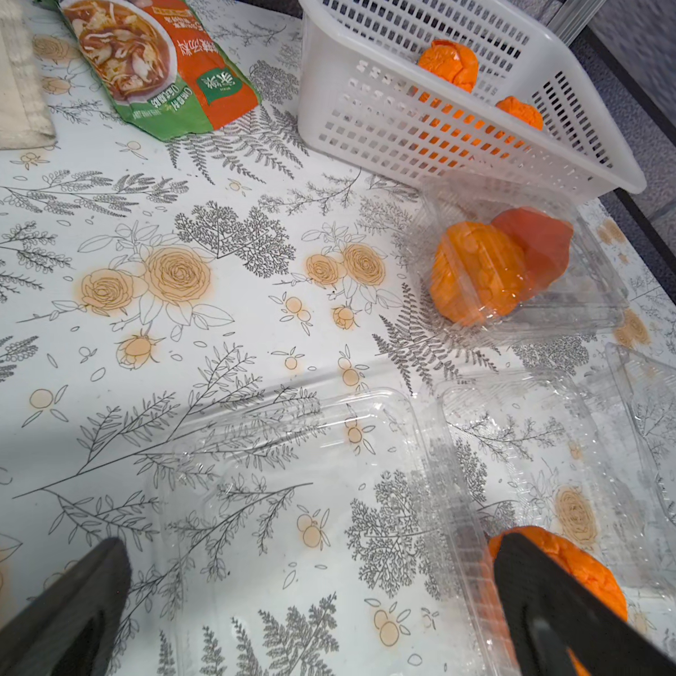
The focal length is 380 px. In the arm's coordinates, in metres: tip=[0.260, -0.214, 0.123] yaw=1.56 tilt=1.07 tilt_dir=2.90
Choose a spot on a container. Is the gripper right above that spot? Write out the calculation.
Container: at (383, 114)
Going straight down, the gripper lands at: (219, 567)
Offset right in the image ≈ 0.081 m
Offset up in the image ≈ 0.292 m
Image right, in the arm's axes = (cos(yaw), sin(yaw)) = (cos(1.56), sin(1.56)) = (0.011, 1.000)
Image up, in the arm's axes = (-sin(yaw), cos(yaw)) = (-1.000, 0.011)
Move = offset right * image right + offset up * image up = 0.081 * (0.011, 1.000) + 0.292 * (-1.000, 0.011) = (-0.291, 0.084) m
New position = tip + move = (0.260, -0.214) + (-0.291, 0.084) = (-0.031, -0.130) m
Length of the move = sqrt((-0.291)^2 + 0.084^2) = 0.303 m
Lined up (within 0.02 m)? 0.303 >= 0.02, so no
